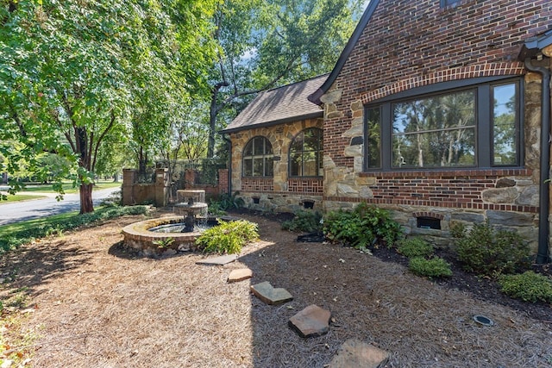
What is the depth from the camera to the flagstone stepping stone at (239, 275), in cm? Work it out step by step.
Opposite edges: (227, 277), (252, 272)
Real size parallel to the image plane ~ 36.7 cm
Apparent size = sqrt((252 - 227)**2 + (277 - 272)**2) = 25 px
Focal length ~ 260 px
Depth = focal length * real size / apparent size = 260 * 36.7 / 25 = 381.7 cm
